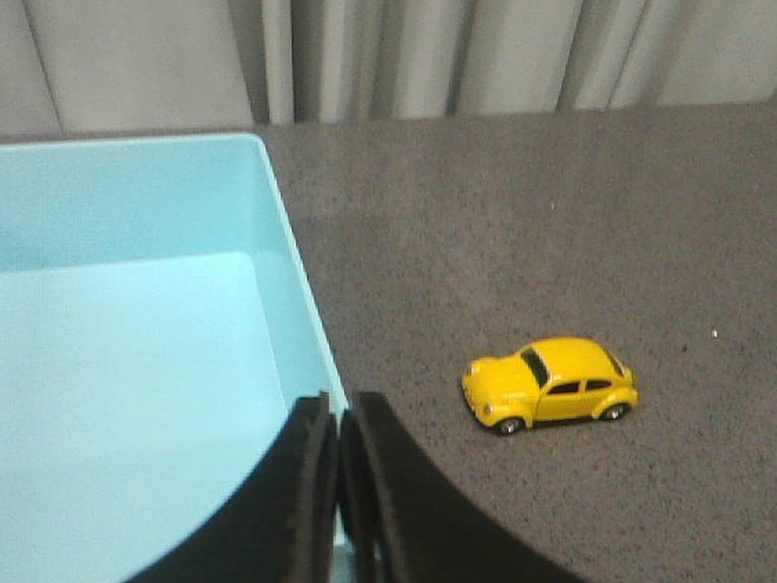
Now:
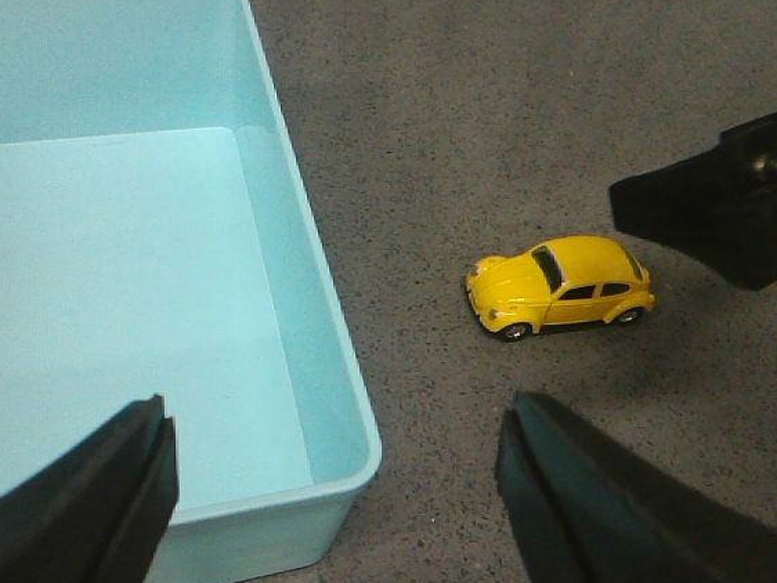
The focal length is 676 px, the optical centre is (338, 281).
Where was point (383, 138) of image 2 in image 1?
[384, 261]
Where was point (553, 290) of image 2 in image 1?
[541, 386]
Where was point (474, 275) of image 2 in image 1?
[469, 375]
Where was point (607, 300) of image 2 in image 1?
[593, 395]
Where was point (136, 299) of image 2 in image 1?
[159, 400]
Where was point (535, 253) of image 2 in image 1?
[524, 354]
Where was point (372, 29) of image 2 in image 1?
[373, 173]
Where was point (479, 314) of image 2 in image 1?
[474, 409]
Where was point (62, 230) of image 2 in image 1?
[96, 341]
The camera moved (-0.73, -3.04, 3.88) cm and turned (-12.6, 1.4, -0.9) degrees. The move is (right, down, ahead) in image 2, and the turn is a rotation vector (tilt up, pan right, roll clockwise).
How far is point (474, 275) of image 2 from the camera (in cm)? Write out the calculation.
In image 1: (469, 375)
Lens distortion: small
With the camera's turn undone = (469, 375) rotated by (12.6, -1.4, 0.9) degrees = (451, 227)
Shift in y = 227 - 275 = -48 px
Pixels from centre = 227 - 281 = -54 px
Depth = (focal length * move down - pixels from centre * move ahead) / shift = (676 * (-3.04) - (-54) * 3.88) / (-48) = (-2055.04 - (-209.52)) / (-48) = -1845.52 / (-48) = 38.4 cm
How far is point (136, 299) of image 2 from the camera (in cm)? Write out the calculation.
In image 1: (159, 400)
Lens distortion: small
With the camera's turn undone = (159, 400) rotated by (12.6, -1.4, 0.9) degrees = (143, 247)
Shift in y = 247 - 299 = -52 px
Pixels from centre = 247 - 281 = -34 px
Depth = (focal length * move down - pixels from centre * move ahead) / shift = (676 * (-3.04) - (-34) * 3.88) / (-52) = (-2055.04 - (-131.92)) / (-52) = -1923.12 / (-52) = 37.0 cm
